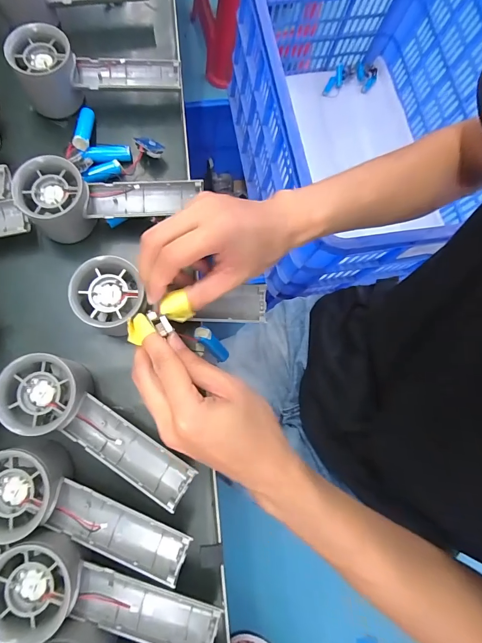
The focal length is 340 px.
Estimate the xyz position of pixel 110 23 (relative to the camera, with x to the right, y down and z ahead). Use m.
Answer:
(-0.158, -0.355, 0.376)

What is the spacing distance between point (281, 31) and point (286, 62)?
0.079 m

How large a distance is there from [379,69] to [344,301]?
0.689 m

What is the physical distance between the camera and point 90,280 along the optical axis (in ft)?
0.864

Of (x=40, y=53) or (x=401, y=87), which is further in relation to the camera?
(x=401, y=87)

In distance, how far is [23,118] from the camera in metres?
0.323

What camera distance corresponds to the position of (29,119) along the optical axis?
12.70 inches

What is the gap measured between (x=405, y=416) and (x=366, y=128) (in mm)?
798

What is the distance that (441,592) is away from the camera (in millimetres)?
261

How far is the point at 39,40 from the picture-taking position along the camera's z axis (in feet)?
0.947

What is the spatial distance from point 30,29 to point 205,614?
1.663 ft

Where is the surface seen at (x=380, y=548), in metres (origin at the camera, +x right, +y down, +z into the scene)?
(0.093, 0.156, 0.262)

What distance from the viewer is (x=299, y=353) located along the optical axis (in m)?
0.468

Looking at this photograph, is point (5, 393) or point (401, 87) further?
point (401, 87)

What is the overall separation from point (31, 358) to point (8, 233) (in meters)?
0.123

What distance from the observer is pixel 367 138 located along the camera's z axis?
34.70 inches

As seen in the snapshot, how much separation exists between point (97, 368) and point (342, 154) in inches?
32.03

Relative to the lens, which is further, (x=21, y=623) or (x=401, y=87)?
(x=401, y=87)

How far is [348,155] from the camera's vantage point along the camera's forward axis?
883 mm

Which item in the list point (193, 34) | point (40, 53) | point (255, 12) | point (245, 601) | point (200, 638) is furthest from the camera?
point (193, 34)

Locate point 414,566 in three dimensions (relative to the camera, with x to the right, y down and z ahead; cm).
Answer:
(11.8, 17.1, 26.8)

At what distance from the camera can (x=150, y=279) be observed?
23.7cm

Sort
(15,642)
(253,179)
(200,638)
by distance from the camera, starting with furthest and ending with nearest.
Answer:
(253,179) > (200,638) > (15,642)
